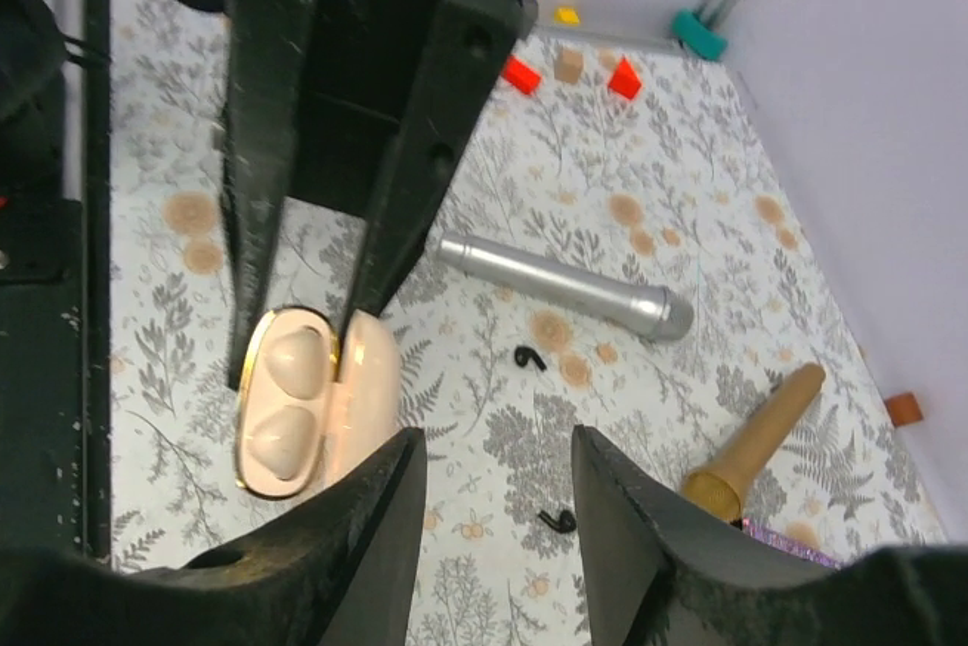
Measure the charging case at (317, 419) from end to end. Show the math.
Actual size ≈ 4.3 cm
Edge pixels: (313, 478), (325, 320)
Size in the image = √((325 − 313)² + (478 − 320)²) = 158 px
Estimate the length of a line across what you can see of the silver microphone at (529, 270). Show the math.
Actual size ≈ 23.0 cm
Edge pixels: (440, 240), (690, 324)
Size in the image = √((690 − 440)² + (324 − 240)²) = 264 px
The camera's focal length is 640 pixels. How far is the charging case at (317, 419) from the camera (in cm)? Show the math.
Distance = focal length × actual size / size in the image = 640 × 4.3 / 158 = 17.4 cm
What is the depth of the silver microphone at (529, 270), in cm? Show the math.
Distance = focal length × actual size / size in the image = 640 × 23.0 / 264 = 55.8 cm
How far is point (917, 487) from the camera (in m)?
0.631
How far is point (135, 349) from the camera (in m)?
0.435
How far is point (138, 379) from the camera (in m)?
0.428
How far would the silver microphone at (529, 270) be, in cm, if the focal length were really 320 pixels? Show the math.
Distance = focal length × actual size / size in the image = 320 × 23.0 / 264 = 27.9 cm
